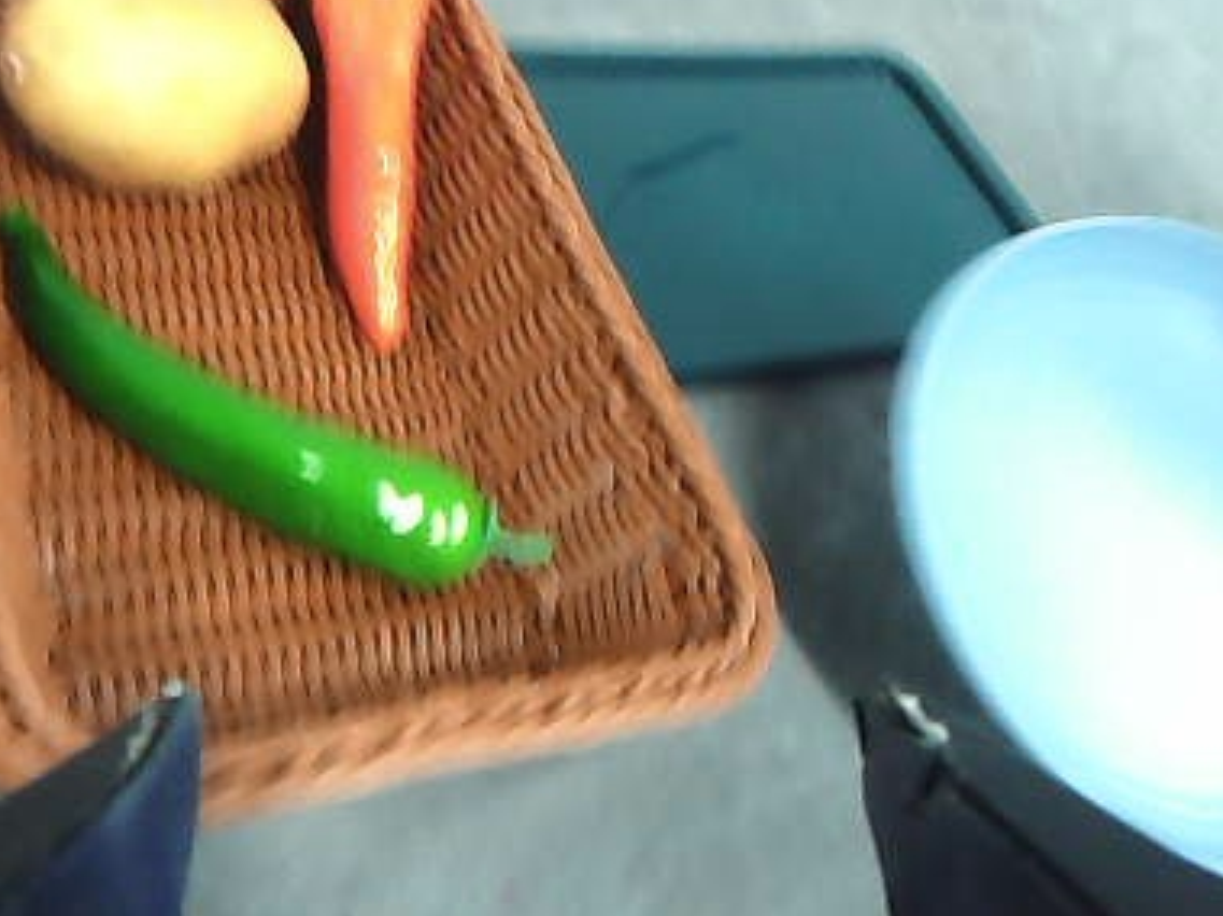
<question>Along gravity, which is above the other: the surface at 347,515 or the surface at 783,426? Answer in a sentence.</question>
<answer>Of the surface at 347,515 and the surface at 783,426, the surface at 347,515 is higher.</answer>
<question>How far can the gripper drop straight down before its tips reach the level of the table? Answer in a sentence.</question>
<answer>The tool tip's height over the table is 8.5 inches.</answer>
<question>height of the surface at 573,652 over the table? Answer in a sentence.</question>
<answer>Relative to the table, the height of the surface at 573,652 is 0.6 inches.</answer>
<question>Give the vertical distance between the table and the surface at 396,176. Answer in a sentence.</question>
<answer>Relative to the table, the height of the surface at 396,176 is 1.7 inches.</answer>
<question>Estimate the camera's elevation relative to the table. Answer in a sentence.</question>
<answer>The lens's height over the table is 12.9 inches.</answer>
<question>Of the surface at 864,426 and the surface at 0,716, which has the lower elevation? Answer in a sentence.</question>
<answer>The one that's lower is the surface at 864,426.</answer>
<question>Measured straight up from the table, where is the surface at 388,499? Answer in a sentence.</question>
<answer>The surface at 388,499 is 1.7 inches above the table.</answer>
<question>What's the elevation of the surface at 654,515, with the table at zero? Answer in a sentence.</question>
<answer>The surface at 654,515 is 2.0 inches above the table.</answer>
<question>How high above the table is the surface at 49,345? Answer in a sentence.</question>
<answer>The surface at 49,345 is 0.9 inches above the table.</answer>
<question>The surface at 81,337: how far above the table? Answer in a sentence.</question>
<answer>Relative to the table, the height of the surface at 81,337 is 1.3 inches.</answer>
